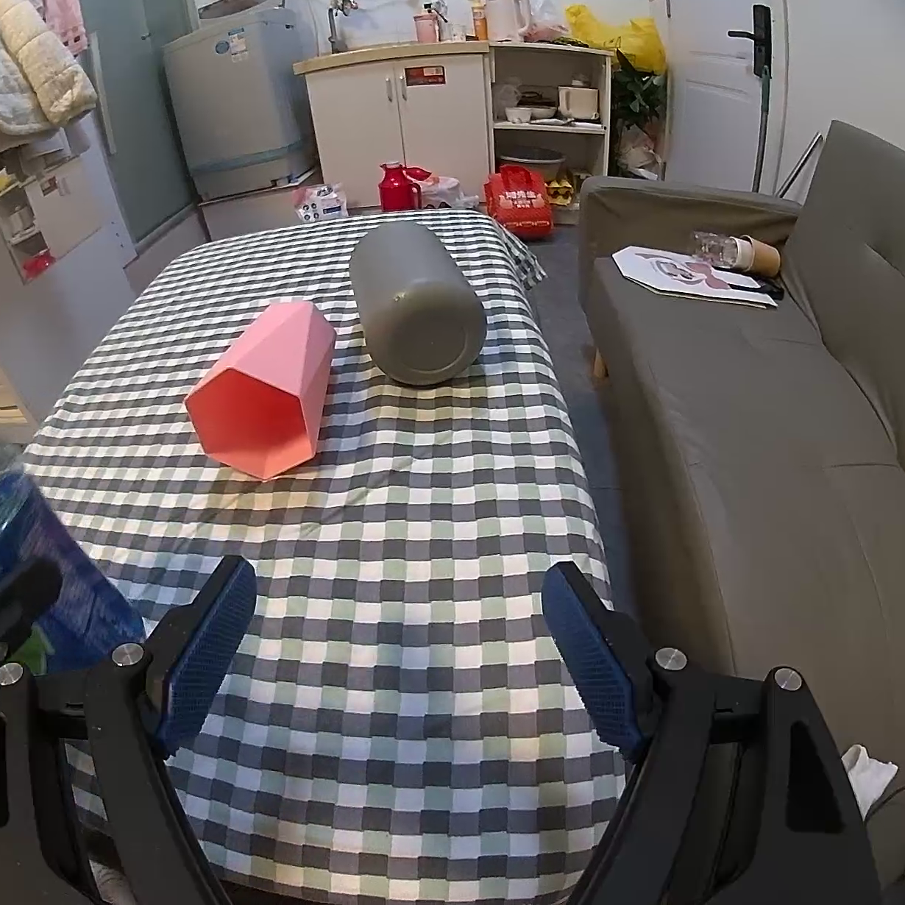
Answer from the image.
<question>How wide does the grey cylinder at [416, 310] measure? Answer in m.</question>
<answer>About 0.064 m.</answer>
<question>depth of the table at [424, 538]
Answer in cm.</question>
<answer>About 19.5 cm.</answer>
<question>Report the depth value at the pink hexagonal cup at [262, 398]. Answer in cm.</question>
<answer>About 19.8 cm.</answer>
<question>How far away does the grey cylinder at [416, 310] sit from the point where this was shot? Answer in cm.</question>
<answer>About 22.6 cm.</answer>
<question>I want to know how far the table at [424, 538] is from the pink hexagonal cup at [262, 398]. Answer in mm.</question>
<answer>About 95 mm.</answer>
